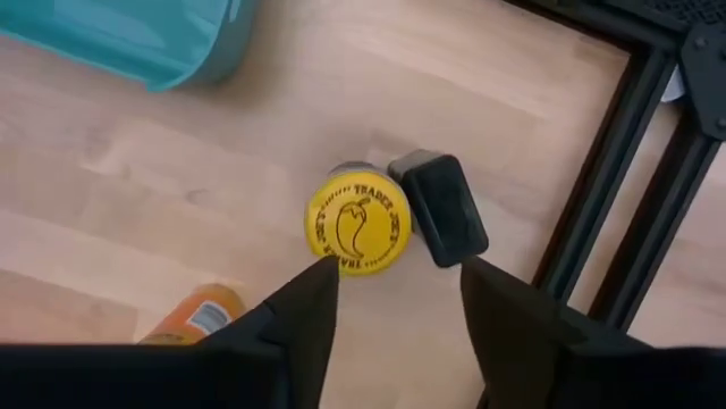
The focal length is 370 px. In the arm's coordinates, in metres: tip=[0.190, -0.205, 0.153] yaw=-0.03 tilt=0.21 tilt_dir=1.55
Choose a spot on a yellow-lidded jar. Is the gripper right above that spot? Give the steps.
Yellow-lidded jar: at (357, 228)
Where the gripper would land: (389, 230)
Gap right in the image ≈ -0.014 m
Gap up in the image ≈ 0.001 m
Image right, in the arm's axes = (cos(yaw), sin(yaw)) = (cos(-0.03), sin(-0.03)) = (1.000, -0.030)
Image up, in the arm's axes = (-sin(yaw), cos(yaw)) = (0.030, 1.000)
Move = gap right × image right + gap up × image up = -0.014 × (1.000, -0.030) + 0.001 × (0.030, 1.000) = (-0.014, 0.001) m
Target = tip + move = (0.190, -0.205) + (-0.014, 0.001) = (0.176, -0.204) m
Length of the move = √((-0.014)² + 0.001²) = 0.014 m
Lined up (within 0.02 m)? 0.014 < 0.02, so yes
